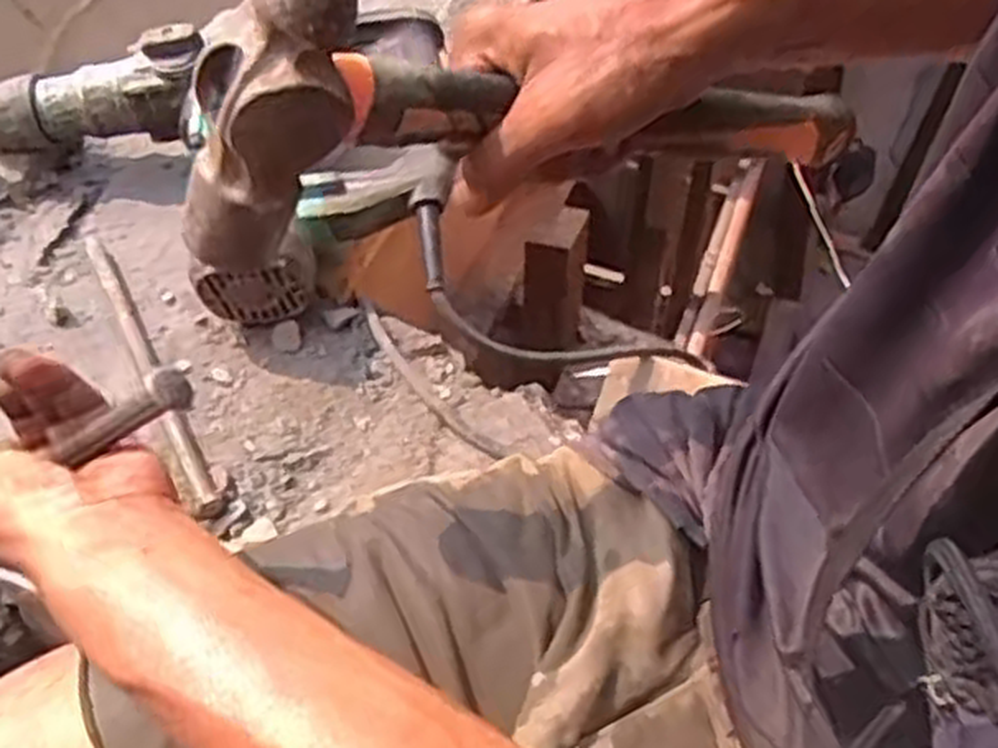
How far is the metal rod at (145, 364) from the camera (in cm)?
69.4
